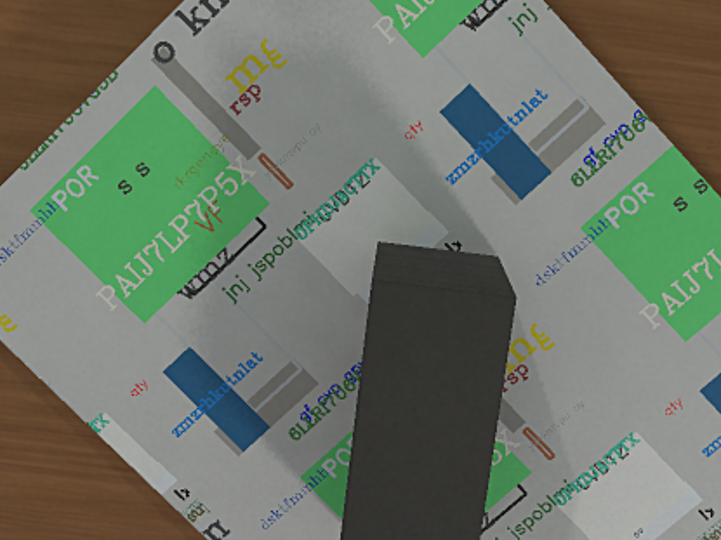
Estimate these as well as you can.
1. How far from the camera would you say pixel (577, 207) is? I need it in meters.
0.230 m
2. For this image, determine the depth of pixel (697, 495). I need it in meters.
0.245 m
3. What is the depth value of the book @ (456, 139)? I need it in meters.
0.228 m
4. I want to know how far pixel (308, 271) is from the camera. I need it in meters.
0.237 m
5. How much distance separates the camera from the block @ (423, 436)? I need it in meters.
0.201 m
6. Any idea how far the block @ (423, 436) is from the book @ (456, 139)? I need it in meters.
0.072 m
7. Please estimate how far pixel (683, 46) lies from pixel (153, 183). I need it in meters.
0.138 m
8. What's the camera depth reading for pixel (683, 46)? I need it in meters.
0.239 m
